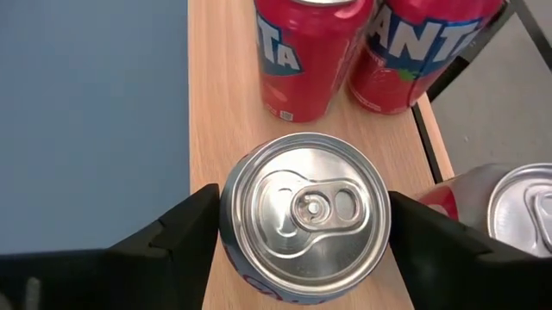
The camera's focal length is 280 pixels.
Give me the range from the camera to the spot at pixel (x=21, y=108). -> Somewhere near 281 millimetres.
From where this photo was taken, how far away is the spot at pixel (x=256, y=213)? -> About 89 millimetres from the camera.
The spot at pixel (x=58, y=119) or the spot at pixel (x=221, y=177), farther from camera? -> The spot at pixel (x=58, y=119), it's more distant.
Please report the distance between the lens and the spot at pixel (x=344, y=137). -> That's 225 millimetres.
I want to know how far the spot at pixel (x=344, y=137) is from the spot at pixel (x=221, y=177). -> Estimated: 103 millimetres.
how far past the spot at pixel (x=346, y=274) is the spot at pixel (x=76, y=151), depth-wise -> It's 183 millimetres farther away.
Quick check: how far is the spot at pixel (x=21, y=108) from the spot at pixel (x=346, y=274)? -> It comes to 354 millimetres.
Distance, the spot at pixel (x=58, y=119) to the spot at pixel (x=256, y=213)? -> 292 millimetres
